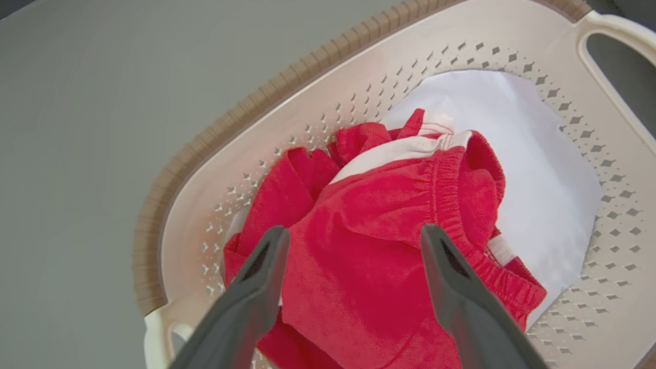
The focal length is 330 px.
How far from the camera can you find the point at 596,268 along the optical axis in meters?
0.227

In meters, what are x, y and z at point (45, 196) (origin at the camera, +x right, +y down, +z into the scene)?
(-0.263, 0.011, 0.310)

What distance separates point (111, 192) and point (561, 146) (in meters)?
0.392

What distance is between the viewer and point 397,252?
17.6 centimetres

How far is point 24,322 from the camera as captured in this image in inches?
11.29

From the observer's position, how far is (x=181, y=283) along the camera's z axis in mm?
168

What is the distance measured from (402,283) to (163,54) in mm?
321

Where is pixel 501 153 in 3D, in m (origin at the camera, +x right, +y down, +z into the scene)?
(0.138, -0.025, 0.254)

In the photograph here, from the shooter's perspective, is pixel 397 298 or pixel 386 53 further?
pixel 386 53

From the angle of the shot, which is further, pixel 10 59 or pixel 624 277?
pixel 10 59

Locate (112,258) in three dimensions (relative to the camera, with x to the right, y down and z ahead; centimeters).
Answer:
(-19.5, 6.8, 29.9)

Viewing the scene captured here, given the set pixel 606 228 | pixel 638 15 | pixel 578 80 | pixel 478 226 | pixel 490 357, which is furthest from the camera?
pixel 638 15

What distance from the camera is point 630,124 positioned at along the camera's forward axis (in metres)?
0.195

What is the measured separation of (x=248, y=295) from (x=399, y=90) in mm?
218

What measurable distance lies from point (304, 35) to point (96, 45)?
0.682 ft

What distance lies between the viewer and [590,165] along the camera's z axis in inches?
9.18

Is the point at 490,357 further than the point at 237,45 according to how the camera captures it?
No

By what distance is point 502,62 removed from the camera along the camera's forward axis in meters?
0.242

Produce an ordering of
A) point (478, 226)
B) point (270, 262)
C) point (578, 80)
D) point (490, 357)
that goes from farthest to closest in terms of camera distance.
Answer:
point (578, 80)
point (478, 226)
point (270, 262)
point (490, 357)

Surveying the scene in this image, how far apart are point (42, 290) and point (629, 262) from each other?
47.7cm

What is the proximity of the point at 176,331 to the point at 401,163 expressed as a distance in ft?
0.495

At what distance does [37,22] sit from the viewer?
0.345 meters

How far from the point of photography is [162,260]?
0.524 feet
